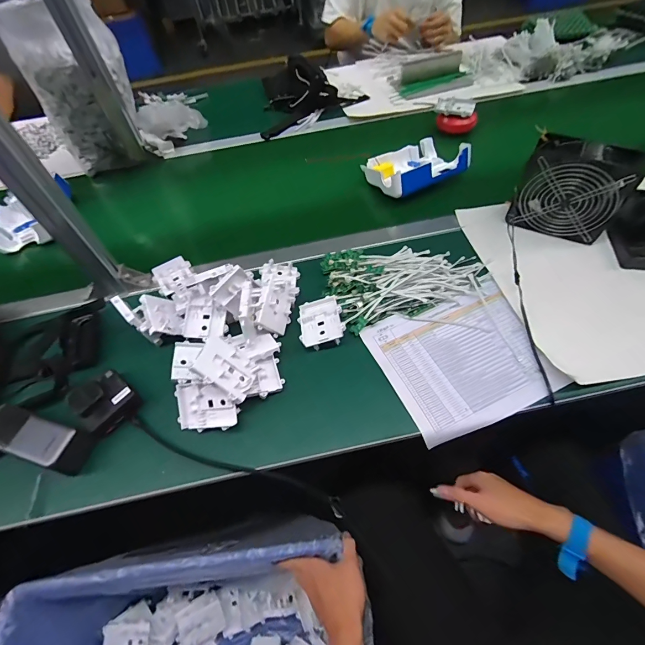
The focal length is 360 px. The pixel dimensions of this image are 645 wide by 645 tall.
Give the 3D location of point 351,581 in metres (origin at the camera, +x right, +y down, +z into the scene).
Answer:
(0.040, 0.364, 0.507)

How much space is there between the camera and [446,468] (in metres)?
0.649

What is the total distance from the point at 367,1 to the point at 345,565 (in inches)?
58.54

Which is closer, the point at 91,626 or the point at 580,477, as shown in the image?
the point at 580,477

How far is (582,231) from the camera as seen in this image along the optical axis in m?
0.596

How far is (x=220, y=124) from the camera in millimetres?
990

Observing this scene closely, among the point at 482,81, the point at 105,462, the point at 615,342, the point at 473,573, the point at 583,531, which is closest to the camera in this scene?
the point at 583,531

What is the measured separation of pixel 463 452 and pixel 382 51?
116.9 centimetres

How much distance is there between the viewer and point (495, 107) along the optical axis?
988 millimetres

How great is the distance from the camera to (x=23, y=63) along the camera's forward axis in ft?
2.288

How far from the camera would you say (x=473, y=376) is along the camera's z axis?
0.508 meters

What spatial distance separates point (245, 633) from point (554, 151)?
1.024 m

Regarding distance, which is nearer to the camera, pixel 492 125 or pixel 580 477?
pixel 580 477

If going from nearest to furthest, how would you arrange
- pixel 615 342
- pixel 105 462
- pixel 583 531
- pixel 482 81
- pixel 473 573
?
pixel 583 531, pixel 105 462, pixel 473 573, pixel 615 342, pixel 482 81

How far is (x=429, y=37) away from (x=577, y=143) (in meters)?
0.783

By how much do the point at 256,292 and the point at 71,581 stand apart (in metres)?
0.526

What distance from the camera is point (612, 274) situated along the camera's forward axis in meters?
0.631

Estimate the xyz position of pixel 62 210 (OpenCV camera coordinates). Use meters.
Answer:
(-0.362, -0.156, 0.498)

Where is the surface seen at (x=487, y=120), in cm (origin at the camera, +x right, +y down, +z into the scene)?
(46.5, -57.3, 102.5)

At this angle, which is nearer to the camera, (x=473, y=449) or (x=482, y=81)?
(x=473, y=449)

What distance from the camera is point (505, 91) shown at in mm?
940

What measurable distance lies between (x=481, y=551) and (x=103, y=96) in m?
1.144

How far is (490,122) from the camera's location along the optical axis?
3.364 ft
